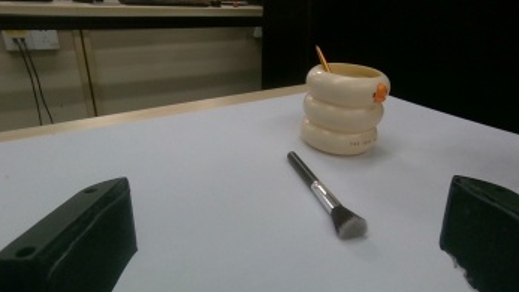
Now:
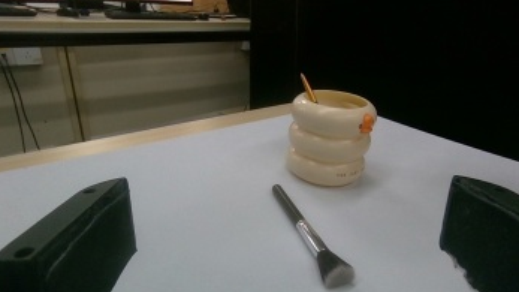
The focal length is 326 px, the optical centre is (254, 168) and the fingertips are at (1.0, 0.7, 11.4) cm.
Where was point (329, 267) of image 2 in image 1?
[343, 219]
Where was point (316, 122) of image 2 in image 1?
[331, 90]
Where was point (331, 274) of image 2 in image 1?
[345, 226]
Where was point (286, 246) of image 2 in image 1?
[300, 207]
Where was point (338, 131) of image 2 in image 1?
[353, 99]
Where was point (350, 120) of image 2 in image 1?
[364, 89]
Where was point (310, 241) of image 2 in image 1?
[325, 199]
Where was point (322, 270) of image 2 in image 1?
[336, 223]
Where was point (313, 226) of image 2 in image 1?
[327, 186]
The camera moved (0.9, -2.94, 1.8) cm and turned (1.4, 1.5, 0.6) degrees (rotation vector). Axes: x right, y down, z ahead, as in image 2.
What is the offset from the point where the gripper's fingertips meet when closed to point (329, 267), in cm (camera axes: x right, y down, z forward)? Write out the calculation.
In image 1: (343, 219)
Lens distortion: small
Without the rotation = (343, 219) rotated by (-1.4, -1.5, -0.6) degrees = (335, 226)
Shift in y = 226 − 267 = -41 px
Pixels from centre = 226 − 168 = 58 px
Depth = (focal length × move down − pixels from centre × move ahead) / shift = (326 × (-2.94) − 58 × 1.8) / (-41) = (-958.44 − 104.4) / (-41) = -1062.84 / (-41) = 25.9 cm
Right of the camera = (x − centre x) × depth / focal length = (329 − 254) × 25.9 / 326 = 6.0 cm
Down from the camera = (y − centre y) × depth / focal length = (267 − 168) × 25.9 / 326 = 7.9 cm
Offset = (right, down, depth) − fingertips = (6.0, 7.9, 25.9) − (1.0, 0.7, 11.4) = (5.0, 7.2, 14.5) cm
Between the fingers? no
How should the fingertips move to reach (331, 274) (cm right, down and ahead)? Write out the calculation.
In image 1: (345, 226)
Lens distortion: small
Without the rotation = (345, 226) rotated by (-1.4, -1.5, -0.6) degrees = (337, 233)
Shift in y = 233 − 274 = -41 px
Pixels from centre = 233 − 168 = 65 px
Depth = (focal length × move down − pixels from centre × move ahead) / shift = (326 × (-2.94) − 65 × 1.8) / (-41) = (-958.44 − 117) / (-41) = -1075.44 / (-41) = 26.2 cm
Right of the camera = (x − centre x) × depth / focal length = (331 − 254) × 26.2 / 326 = 6.2 cm
Down from the camera = (y − centre y) × depth / focal length = (274 − 168) × 26.2 / 326 = 8.5 cm
Offset = (right, down, depth) − fingertips = (6.2, 8.5, 26.2) − (1.0, 0.7, 11.4) = (5.2, 7.8, 14.8) cm
Between the fingers? no
